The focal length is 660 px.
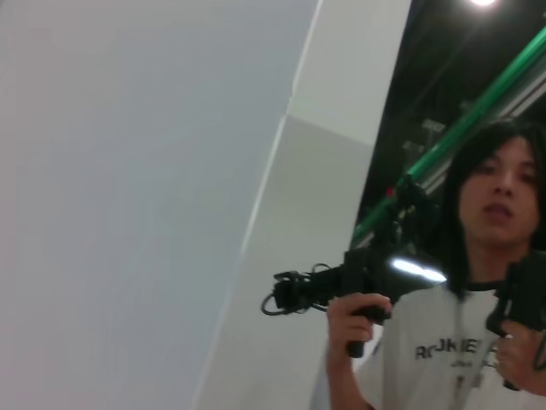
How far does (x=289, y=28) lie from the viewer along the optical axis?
2.855ft

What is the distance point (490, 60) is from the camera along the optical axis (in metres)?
3.81

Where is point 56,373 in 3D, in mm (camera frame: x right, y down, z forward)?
(-220, 172, 674)

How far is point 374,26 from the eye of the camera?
2.09 metres

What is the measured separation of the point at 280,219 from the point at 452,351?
82.3cm

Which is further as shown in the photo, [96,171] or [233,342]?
[233,342]

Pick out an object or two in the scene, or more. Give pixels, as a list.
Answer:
- operator (483, 313)

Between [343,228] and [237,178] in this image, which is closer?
[237,178]

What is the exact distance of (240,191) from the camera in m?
0.78

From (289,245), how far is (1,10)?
110.3 cm

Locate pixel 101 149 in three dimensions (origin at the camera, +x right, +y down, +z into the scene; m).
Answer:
(-0.195, -0.064, 0.760)

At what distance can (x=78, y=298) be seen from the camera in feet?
2.30

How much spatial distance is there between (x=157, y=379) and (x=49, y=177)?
0.25 m

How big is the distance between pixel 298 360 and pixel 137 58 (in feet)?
3.50

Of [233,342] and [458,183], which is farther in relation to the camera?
[233,342]

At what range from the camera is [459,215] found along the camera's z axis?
114.7 cm

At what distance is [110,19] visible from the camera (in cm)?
82.0

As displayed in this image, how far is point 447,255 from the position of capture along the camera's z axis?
1.17 metres
